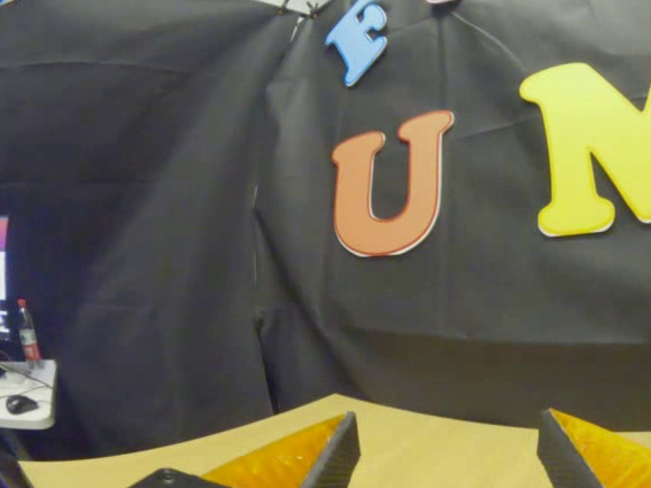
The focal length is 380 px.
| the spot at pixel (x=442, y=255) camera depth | 0.603 meters. |
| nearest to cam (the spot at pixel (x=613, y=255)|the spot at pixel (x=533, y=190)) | The spot at pixel (x=613, y=255). |
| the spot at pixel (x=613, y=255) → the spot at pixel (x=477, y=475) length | 0.396 meters. |
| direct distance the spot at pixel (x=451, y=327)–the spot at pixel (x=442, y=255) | 0.142 meters. |
